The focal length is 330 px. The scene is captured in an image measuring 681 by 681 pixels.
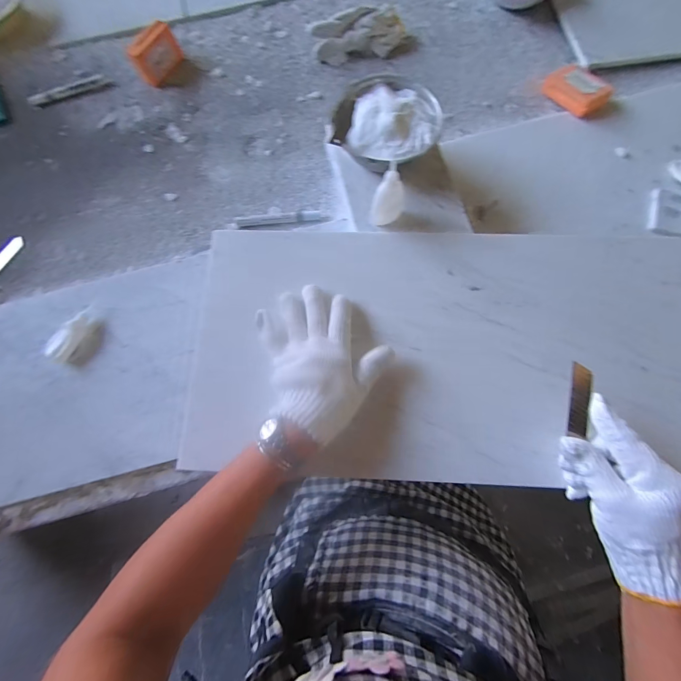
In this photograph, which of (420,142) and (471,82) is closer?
(420,142)

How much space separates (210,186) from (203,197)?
2.3 cm

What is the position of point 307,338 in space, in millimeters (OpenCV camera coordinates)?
(-38, -2, 379)

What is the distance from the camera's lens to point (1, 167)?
0.59 metres

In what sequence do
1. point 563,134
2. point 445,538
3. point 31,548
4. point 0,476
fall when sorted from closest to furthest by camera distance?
point 445,538 → point 0,476 → point 563,134 → point 31,548

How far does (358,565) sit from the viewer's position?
0.36 meters

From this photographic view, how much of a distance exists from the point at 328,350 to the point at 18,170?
67.8cm

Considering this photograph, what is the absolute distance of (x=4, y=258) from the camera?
0.55m

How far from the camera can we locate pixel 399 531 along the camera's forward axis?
15.46 inches

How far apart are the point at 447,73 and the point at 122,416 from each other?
2.650ft

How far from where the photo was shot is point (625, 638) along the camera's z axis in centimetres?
30.1

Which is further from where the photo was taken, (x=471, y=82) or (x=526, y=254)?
(x=471, y=82)

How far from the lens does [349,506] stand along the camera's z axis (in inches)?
17.46

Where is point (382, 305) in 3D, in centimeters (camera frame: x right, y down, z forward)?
(5.4, -4.4, 42.0)

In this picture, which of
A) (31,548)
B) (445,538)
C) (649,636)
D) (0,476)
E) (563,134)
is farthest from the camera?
(31,548)

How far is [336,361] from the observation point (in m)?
0.36

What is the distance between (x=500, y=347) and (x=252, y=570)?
0.53 metres

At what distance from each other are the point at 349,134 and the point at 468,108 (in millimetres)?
311

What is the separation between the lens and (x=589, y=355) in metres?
0.39

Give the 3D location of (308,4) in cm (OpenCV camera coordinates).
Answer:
(-6.5, -68.0, 66.9)

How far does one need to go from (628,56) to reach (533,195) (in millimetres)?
328

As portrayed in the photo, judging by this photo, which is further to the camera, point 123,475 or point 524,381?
point 123,475

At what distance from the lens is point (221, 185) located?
0.58 metres
